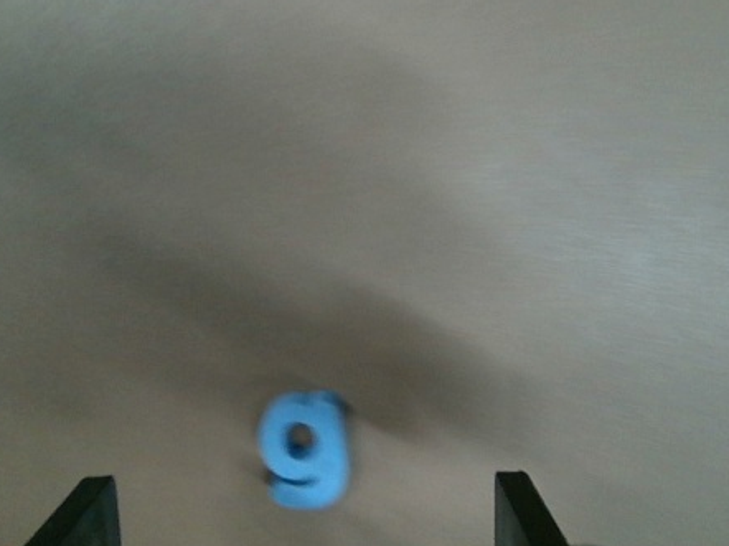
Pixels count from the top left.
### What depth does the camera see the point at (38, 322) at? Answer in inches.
7.4 inches or so.

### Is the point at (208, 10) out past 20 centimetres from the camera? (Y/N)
N

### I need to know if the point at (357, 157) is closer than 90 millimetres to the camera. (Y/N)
N

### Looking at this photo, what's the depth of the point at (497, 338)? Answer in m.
0.184 metres, roughly.

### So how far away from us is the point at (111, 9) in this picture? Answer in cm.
The depth is 17.1 centimetres.

